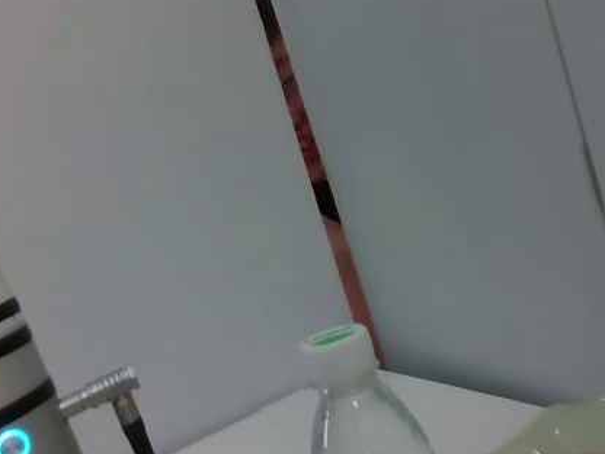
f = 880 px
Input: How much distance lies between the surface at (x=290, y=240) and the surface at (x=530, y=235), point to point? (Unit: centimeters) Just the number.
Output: 31.8
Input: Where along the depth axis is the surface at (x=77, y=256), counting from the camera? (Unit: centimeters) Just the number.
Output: 81.7
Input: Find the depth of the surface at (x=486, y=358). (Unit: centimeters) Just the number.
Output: 74.7
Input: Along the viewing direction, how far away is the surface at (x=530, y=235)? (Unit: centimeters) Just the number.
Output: 64.3
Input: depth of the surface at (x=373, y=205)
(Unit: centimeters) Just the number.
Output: 82.3
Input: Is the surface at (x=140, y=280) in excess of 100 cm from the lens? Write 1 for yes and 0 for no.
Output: 0
